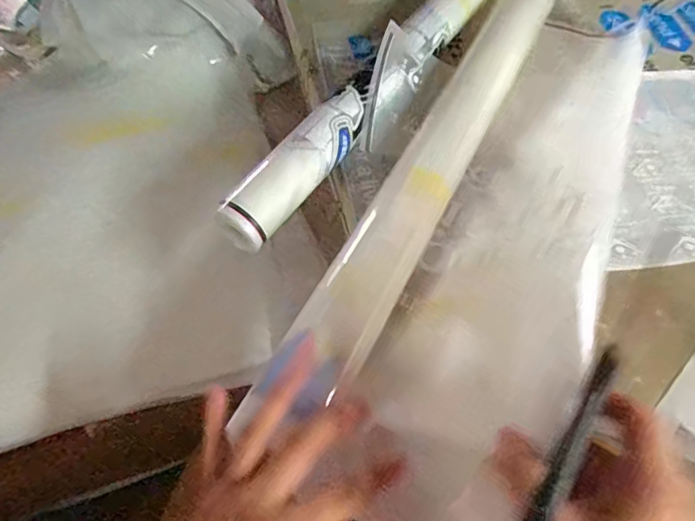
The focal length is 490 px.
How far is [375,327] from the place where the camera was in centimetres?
36.2

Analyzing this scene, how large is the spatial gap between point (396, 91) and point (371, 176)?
8.7 cm

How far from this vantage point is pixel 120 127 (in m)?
0.737

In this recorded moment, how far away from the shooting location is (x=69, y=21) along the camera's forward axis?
72.6 cm

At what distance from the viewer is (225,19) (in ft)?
2.336

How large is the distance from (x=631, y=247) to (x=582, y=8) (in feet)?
1.201

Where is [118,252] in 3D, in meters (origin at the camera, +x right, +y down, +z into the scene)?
(-0.278, -0.010, 0.600)

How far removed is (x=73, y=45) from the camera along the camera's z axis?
2.533 ft

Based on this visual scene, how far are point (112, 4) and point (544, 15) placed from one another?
1.972 feet

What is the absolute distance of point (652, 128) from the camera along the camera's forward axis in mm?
506

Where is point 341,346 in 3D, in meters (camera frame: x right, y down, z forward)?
(-0.004, 0.059, 0.341)

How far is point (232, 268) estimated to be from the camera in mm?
549

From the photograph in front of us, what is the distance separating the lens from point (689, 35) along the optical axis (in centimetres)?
58.3

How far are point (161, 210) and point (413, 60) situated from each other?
36.1 centimetres

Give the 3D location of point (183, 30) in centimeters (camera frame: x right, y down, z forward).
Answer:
(-24.8, -34.9, 74.7)

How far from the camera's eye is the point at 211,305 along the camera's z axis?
1.793 ft

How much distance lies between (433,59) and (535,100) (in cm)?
11.8

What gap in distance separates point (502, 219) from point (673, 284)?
14.7 cm

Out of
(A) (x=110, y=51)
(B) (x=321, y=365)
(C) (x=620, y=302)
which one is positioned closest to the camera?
(B) (x=321, y=365)

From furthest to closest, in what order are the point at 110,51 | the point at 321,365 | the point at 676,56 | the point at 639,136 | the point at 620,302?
the point at 110,51 > the point at 676,56 > the point at 639,136 > the point at 620,302 > the point at 321,365

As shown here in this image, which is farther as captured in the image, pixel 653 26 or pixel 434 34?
pixel 653 26

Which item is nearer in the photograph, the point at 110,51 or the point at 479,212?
the point at 479,212

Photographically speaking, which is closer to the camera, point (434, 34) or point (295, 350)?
point (295, 350)
